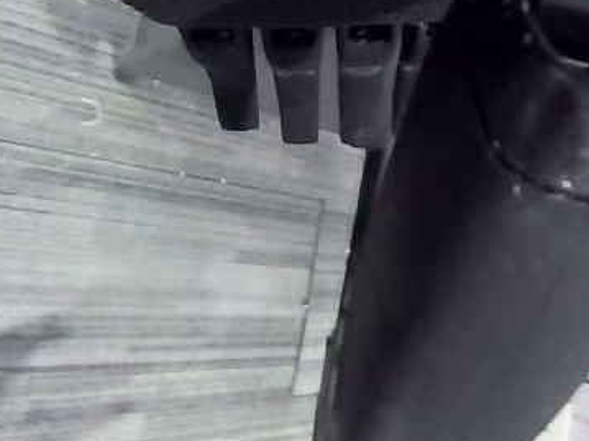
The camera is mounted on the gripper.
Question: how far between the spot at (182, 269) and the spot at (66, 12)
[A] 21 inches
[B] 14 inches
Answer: [B] 14 inches

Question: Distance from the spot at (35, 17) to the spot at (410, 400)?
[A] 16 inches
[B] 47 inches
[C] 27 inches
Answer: [C] 27 inches

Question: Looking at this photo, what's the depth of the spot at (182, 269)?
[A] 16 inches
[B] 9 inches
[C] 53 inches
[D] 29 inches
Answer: [D] 29 inches

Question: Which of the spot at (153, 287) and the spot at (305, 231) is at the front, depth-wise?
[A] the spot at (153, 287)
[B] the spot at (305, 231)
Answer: [A] the spot at (153, 287)

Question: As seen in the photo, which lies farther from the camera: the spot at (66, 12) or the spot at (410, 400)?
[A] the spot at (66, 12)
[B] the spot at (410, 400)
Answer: [A] the spot at (66, 12)

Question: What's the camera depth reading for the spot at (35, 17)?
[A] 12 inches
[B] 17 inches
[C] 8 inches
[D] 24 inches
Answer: [D] 24 inches

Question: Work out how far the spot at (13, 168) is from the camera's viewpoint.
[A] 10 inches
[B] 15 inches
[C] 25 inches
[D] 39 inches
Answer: [C] 25 inches

